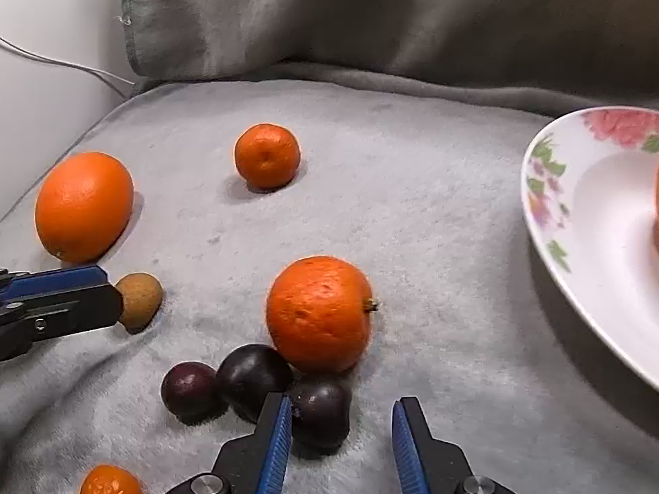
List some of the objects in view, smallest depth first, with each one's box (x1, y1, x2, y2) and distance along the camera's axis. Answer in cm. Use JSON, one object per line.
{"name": "dark purple plum", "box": [289, 375, 352, 452], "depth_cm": 12.1}
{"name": "orange fruit", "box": [266, 256, 377, 373], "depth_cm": 12.6}
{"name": "dark purple plum", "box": [217, 344, 293, 423], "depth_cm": 13.4}
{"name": "dark purple plum", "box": [161, 362, 226, 424], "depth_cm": 13.6}
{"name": "orange fruit", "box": [35, 152, 134, 263], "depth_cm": 20.5}
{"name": "orange fruit", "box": [234, 124, 301, 189], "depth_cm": 20.8}

